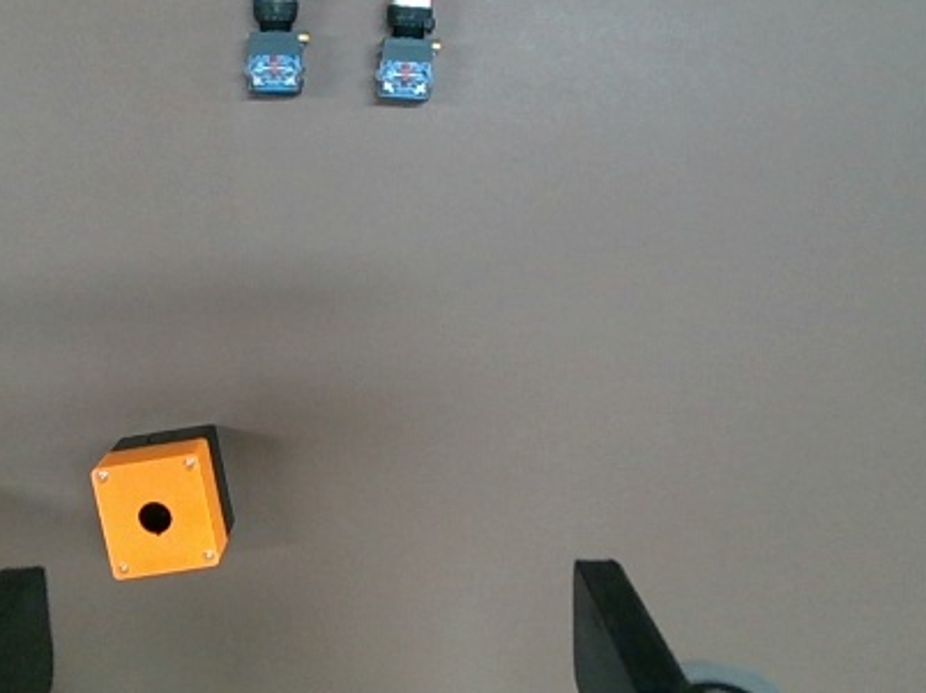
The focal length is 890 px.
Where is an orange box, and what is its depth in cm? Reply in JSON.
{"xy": [160, 482], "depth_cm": 58.1}
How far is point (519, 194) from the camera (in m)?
0.62
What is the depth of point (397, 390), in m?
0.64
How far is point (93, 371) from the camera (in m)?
0.64
